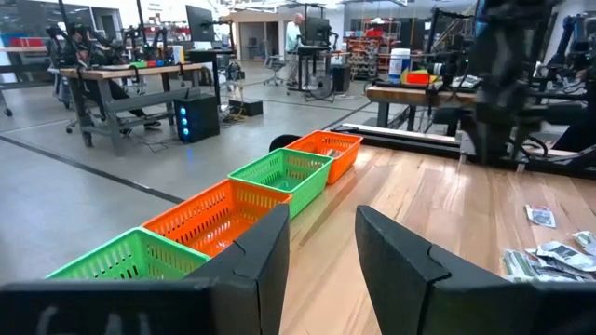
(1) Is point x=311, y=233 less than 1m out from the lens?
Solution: Yep
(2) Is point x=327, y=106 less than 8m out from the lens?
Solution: Yep
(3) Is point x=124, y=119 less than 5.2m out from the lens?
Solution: Yep
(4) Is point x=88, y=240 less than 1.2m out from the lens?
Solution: Nope
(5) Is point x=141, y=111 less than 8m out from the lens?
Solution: Yep
